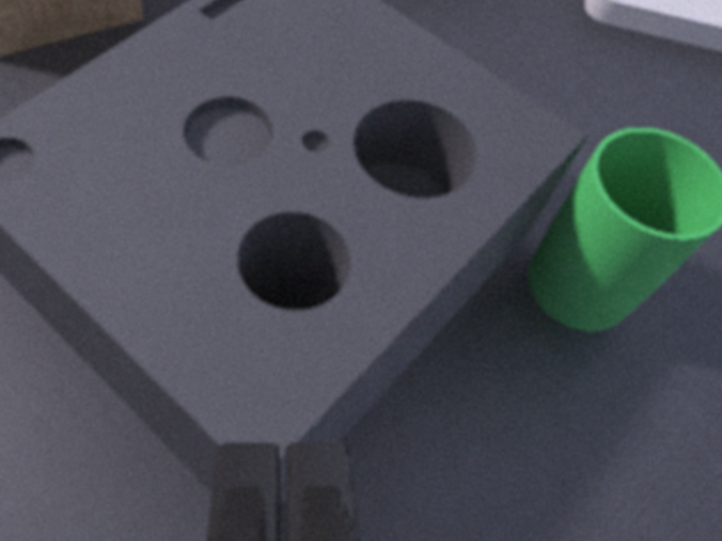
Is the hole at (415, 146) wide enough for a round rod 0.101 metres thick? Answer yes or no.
No
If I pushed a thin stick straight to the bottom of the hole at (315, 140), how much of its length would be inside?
0.005 metres
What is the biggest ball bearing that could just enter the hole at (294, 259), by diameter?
0.038 metres
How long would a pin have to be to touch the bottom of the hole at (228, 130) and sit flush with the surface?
0.007 metres
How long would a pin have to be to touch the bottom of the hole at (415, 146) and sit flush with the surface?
0.041 metres
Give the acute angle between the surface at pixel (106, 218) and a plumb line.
90°
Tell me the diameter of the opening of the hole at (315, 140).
0.010 metres
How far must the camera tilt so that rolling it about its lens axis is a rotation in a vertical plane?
60°
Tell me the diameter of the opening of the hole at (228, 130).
0.033 metres
